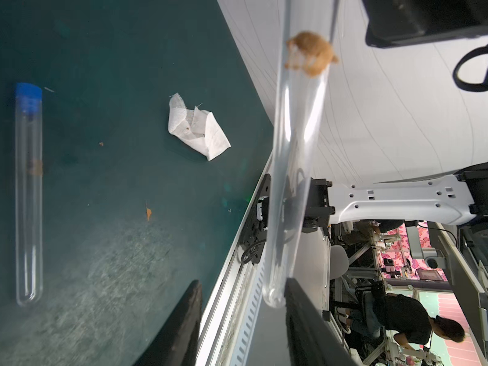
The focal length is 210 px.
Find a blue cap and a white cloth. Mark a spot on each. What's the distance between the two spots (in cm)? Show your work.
Blue cap: pixel (29, 93), depth ~ 16.3 cm
White cloth: pixel (194, 126), depth ~ 29.7 cm
Offset in the image plane ~ 10.0 cm
Depth offset = 29.7 - 16.3 = 13.4 cm
Straight-line distance = sqrt(offset in the image plane**2 + depth offset**2) = sqrt(10.0**2 + 13.4**2) = 16.7 cm
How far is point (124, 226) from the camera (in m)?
0.216
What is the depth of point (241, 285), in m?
0.359
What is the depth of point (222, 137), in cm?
33.8
